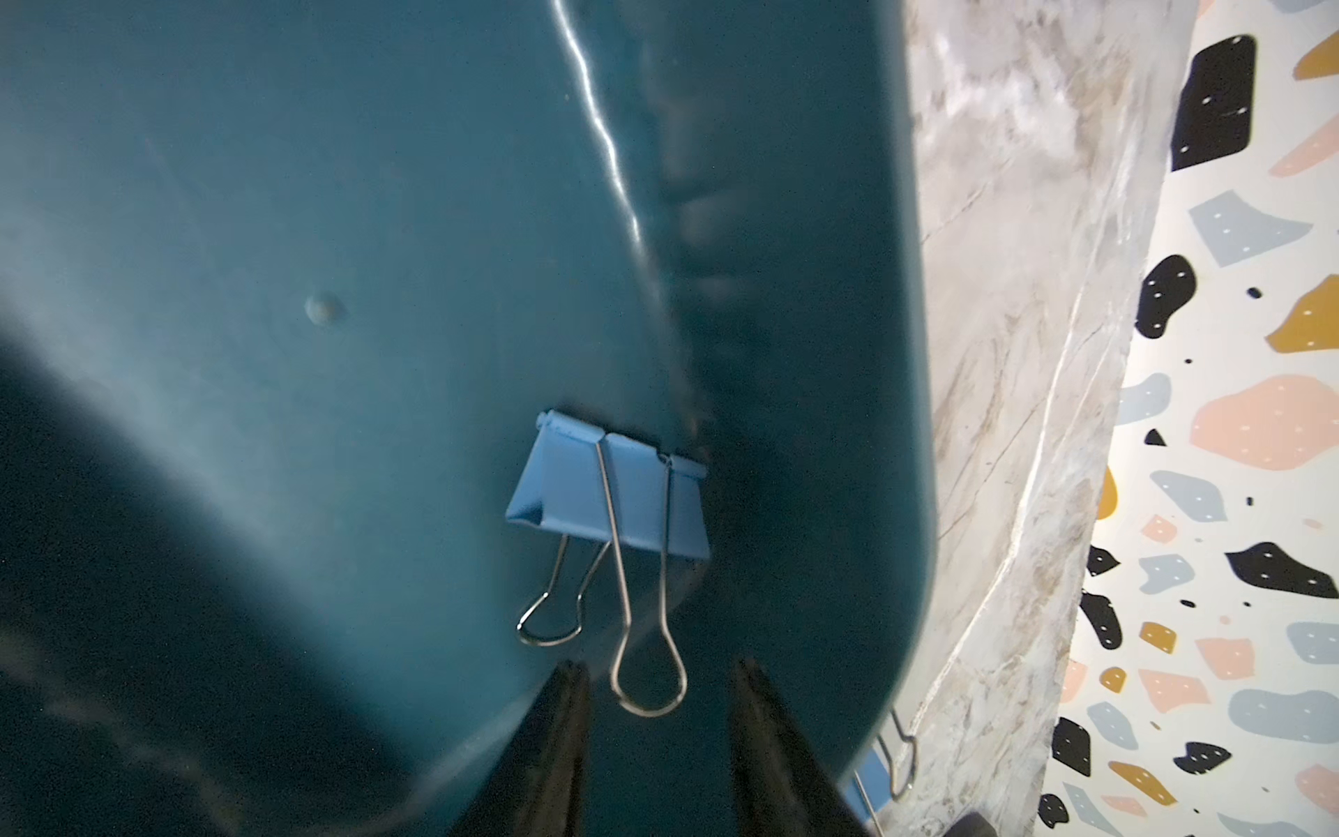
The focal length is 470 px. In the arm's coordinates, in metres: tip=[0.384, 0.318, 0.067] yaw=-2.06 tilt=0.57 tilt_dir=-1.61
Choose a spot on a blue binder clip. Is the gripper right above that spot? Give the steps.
Blue binder clip: at (602, 489)
Going straight down, the gripper lands at: (586, 576)
Error right in the picture ≈ 0.000 m
Error up in the picture ≈ 0.028 m
Picture right, in the arm's axes = (cos(yaw), sin(yaw)) = (cos(-2.06), sin(-2.06)) = (-0.470, -0.883)
Picture up, in the arm's axes = (-sin(yaw), cos(yaw)) = (0.883, -0.470)
Move = error right × picture right + error up × picture up = 0.000 × (-0.470, -0.883) + 0.028 × (0.883, -0.470) = (0.025, -0.013) m
Goal = tip + move = (0.384, 0.318) + (0.025, -0.013) = (0.409, 0.305) m
Length of the move = √(0.025² + (-0.013)²) = 0.028 m
Lined up (within 0.02 m)? 0.028 ≥ 0.02, so no
